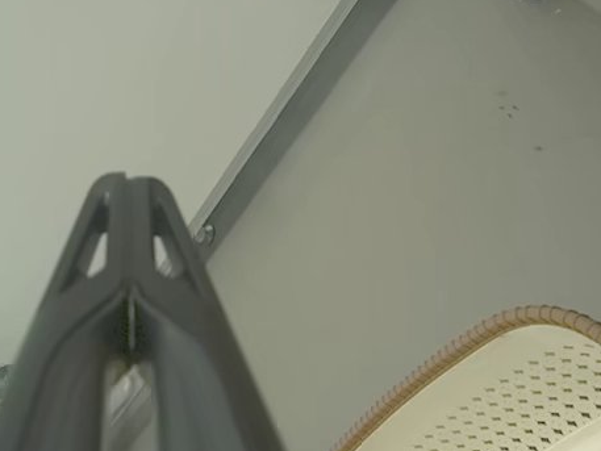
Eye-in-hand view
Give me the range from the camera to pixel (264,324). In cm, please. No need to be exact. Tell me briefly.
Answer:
From where the picture was taken, pixel (264,324) is about 91 cm away.
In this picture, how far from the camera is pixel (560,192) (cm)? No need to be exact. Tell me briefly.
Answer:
From where the picture was taken, pixel (560,192) is about 63 cm away.
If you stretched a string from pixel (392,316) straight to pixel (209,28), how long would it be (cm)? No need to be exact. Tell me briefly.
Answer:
The straight-line distance between pixel (392,316) and pixel (209,28) is 39 cm.
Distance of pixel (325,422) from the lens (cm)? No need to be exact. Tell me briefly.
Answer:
The camera sees pixel (325,422) at a depth of 78 cm.
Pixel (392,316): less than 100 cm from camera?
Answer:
Yes
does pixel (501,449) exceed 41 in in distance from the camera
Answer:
No
